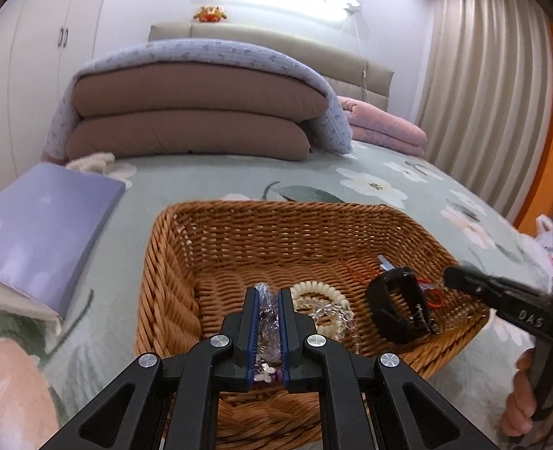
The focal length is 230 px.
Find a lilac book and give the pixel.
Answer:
[39, 225]

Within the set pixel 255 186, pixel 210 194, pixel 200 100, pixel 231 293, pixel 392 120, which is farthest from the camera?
pixel 392 120

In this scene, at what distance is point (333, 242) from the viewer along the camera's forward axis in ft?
0.83

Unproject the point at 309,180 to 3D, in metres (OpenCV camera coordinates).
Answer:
(0.068, -0.093, 0.481)

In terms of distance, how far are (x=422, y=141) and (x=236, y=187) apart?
1.39m

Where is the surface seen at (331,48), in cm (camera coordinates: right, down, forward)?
(41.0, -129.8, 133.8)

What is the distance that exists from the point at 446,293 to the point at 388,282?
9.9 cm

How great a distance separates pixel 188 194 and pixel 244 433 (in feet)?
1.08

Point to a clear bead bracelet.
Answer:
[265,316]

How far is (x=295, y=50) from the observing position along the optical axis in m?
1.29

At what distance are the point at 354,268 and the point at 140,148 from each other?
1.578ft

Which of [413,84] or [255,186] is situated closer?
[255,186]

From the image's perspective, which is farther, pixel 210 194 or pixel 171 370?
pixel 210 194

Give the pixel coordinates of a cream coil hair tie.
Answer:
[320,305]

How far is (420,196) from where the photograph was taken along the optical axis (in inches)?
22.98

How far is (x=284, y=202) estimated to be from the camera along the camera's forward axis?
0.23 meters

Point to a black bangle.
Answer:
(396, 308)

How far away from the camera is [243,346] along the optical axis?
7.6 cm

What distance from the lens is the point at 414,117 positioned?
1.91 meters

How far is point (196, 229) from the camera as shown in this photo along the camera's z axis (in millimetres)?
200

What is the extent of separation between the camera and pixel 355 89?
1.55 metres

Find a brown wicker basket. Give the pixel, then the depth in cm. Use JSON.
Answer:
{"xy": [207, 225], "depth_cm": 20.3}
